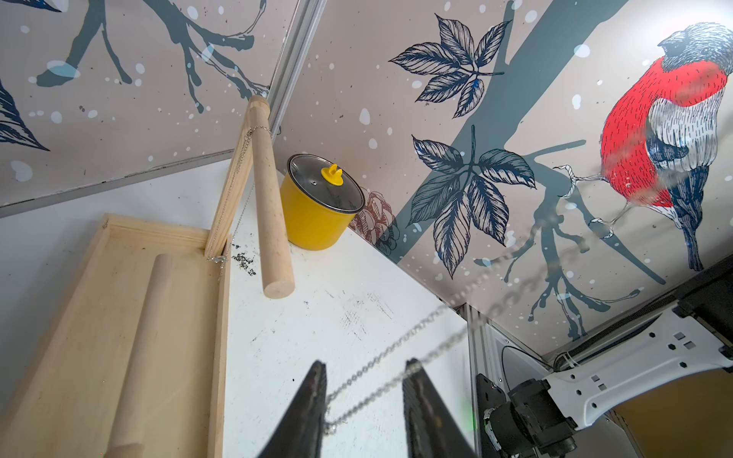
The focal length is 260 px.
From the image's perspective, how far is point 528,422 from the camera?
393 millimetres

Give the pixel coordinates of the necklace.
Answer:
[359, 374]

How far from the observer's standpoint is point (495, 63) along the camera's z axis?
48.9 cm

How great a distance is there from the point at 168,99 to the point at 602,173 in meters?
0.824

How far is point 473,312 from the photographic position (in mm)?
729

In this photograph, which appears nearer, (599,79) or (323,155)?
(599,79)

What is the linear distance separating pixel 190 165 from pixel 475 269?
715 mm

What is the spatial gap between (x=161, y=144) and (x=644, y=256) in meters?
1.016

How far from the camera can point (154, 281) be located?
206mm

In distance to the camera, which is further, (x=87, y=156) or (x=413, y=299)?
(x=413, y=299)

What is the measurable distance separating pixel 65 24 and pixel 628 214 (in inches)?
36.98

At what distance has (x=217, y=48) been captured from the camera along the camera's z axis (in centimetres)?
46.9

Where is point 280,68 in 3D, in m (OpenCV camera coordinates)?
(-0.206, -0.355, 0.630)

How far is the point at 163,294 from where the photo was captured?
0.203 metres

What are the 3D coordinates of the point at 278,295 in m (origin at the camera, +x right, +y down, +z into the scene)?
(-0.050, 0.039, 0.149)

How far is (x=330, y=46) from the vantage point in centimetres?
59.4

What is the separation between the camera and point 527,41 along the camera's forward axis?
0.461 meters

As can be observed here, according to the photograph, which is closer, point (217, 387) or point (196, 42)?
point (217, 387)
